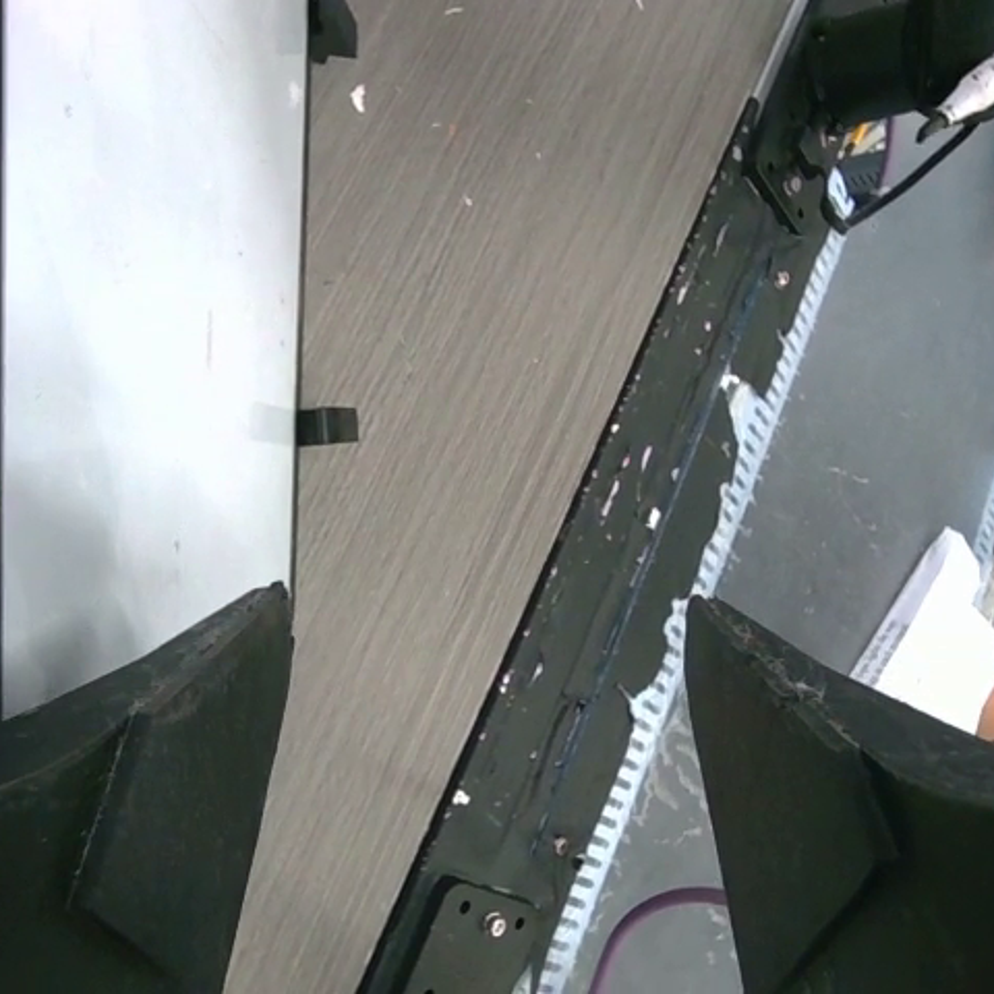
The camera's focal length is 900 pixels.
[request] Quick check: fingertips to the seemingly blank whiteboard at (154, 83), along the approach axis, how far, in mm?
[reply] 78
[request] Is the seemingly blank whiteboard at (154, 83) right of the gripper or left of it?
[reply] left
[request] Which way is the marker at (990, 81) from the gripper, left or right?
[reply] right
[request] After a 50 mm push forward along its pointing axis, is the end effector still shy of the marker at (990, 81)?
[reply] Yep
